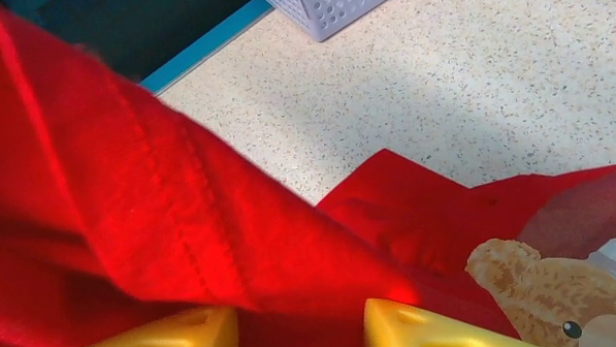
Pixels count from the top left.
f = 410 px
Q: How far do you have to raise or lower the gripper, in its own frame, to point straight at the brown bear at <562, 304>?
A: 11.6 cm down
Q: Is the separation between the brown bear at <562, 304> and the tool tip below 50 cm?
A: yes
